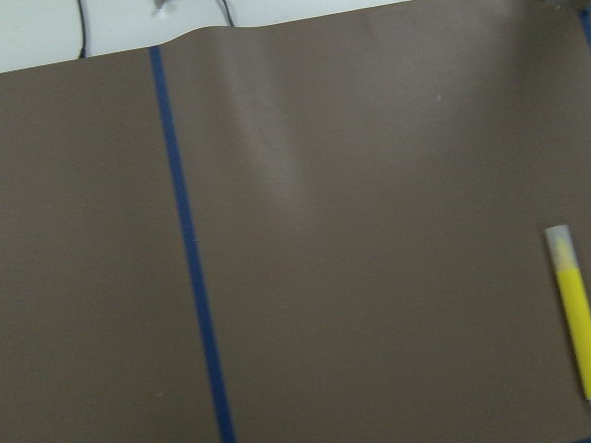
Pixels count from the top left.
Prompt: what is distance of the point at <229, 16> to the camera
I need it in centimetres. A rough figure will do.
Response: I'd say 56 cm.

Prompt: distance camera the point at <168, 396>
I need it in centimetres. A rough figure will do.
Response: It's about 33 cm away.

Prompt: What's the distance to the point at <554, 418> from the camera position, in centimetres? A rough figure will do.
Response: About 33 cm from the camera.

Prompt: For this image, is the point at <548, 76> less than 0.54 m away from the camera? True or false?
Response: true

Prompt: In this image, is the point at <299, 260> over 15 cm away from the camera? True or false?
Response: true

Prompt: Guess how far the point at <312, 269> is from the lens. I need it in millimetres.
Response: I'd say 362 mm.

